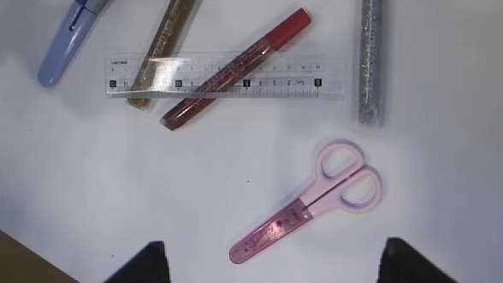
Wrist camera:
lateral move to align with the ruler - Right: 28 mm
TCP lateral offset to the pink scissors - Right: 40 mm
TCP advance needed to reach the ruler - 186 mm
